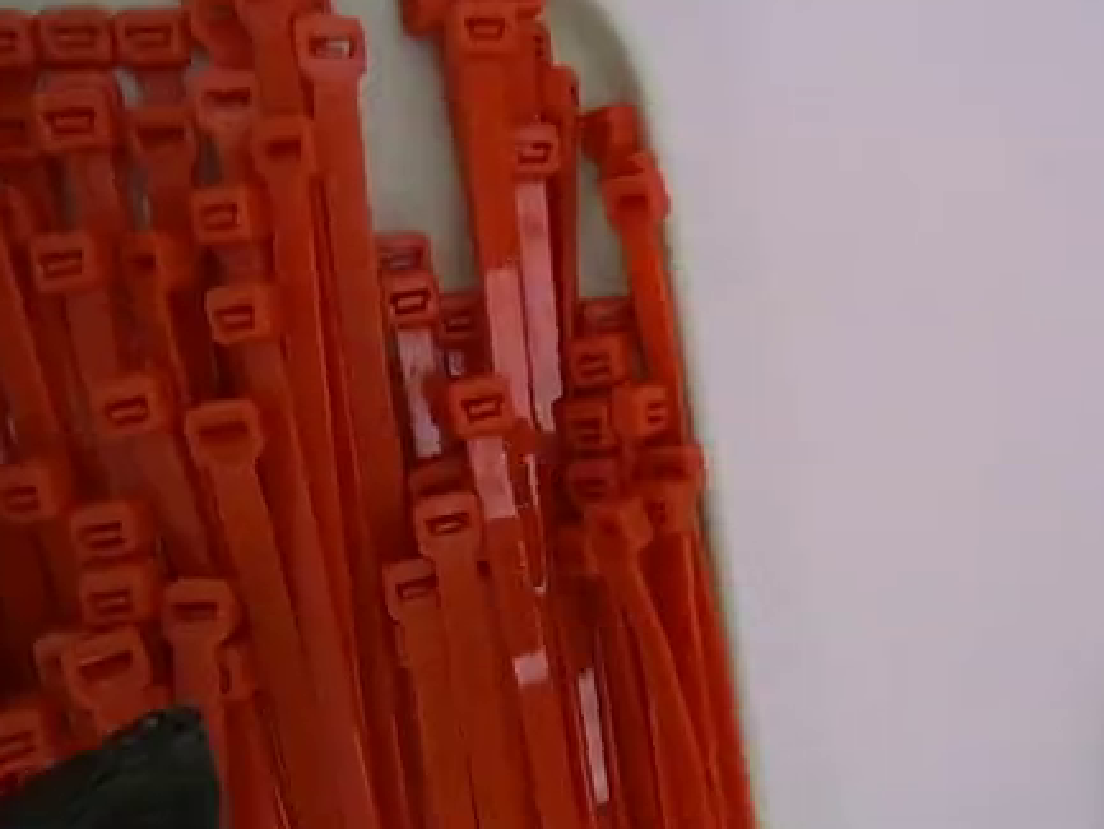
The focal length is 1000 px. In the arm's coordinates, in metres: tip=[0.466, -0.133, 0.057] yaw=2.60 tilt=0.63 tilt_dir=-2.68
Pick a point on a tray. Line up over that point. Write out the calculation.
Tray: at (450, 184)
Where the gripper would land: (549, 642)
Offset right in the picture: about -0.014 m
Offset up in the picture: about 0.072 m
Picture right, in the arm's axes = (cos(yaw), sin(yaw)) = (cos(2.60), sin(2.60)) = (-0.857, 0.516)
Picture up, in the arm's axes = (-sin(yaw), cos(yaw)) = (-0.516, -0.857)
Move = offset right * picture right + offset up * picture up = -0.014 * (-0.857, 0.516) + 0.072 * (-0.516, -0.857) = (-0.025, -0.069) m
Goal = tip + move = (0.466, -0.133) + (-0.025, -0.069) = (0.441, -0.202) m
Length of the move = sqrt((-0.025)^2 + (-0.069)^2) = 0.073 m
Lined up to begin with (within 0.02 m)? 0.073 >= 0.02, so no
